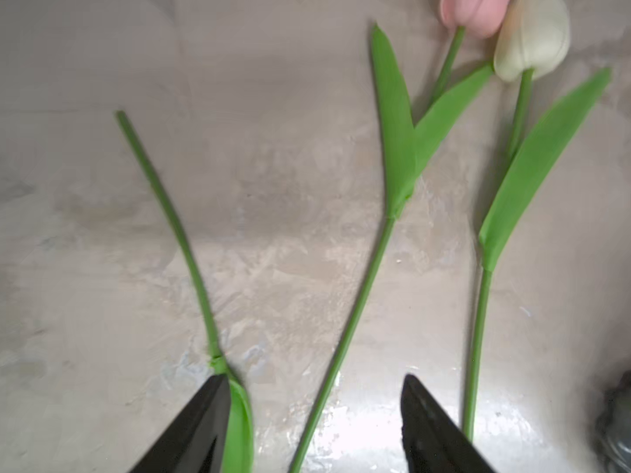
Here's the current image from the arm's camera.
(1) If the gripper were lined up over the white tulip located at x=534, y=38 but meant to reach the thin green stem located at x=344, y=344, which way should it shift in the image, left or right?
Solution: Left
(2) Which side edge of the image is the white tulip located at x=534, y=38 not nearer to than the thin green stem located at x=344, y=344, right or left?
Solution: Left
